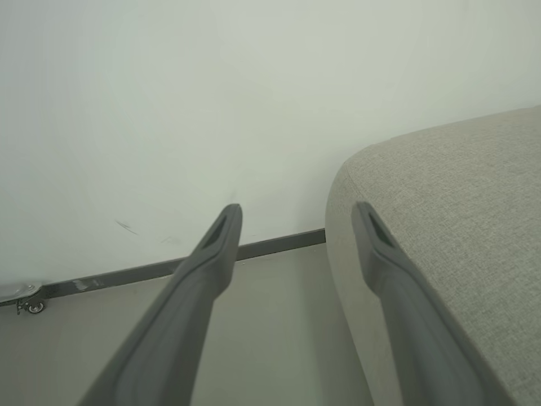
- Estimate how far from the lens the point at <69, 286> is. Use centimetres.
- 79.6 centimetres
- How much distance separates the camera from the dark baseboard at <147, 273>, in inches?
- 31.2 inches
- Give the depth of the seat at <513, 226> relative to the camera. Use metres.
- 0.203 metres
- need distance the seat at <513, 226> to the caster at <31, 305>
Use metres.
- 1.035 metres
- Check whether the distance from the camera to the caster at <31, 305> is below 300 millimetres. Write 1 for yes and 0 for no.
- 0
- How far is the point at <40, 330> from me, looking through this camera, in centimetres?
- 71.4 centimetres
